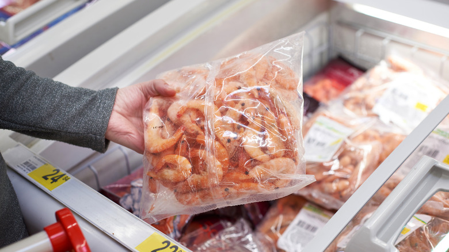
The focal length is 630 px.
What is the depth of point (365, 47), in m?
1.436
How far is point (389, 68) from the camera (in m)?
1.354
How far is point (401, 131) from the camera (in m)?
1.217
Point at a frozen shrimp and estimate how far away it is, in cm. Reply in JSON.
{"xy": [157, 133], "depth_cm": 95.8}
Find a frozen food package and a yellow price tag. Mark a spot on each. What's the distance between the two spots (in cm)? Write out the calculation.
Frozen food package: at (227, 134), depth ≈ 92.5 cm
Yellow price tag: at (49, 176), depth ≈ 99.8 cm
Offset in the image plane ≈ 28.9 cm
Depth offset = 99.8 - 92.5 = 7.3 cm
Total distance = √(offset in the image plane² + depth offset²) = √(28.9² + 7.3²) = 29.8 cm
